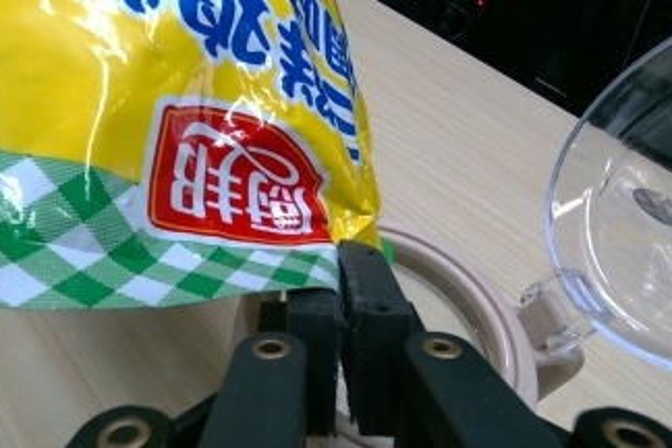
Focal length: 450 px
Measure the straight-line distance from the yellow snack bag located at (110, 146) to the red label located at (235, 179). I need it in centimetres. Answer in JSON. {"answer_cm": 2.3}
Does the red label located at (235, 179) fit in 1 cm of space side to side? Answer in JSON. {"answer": false}
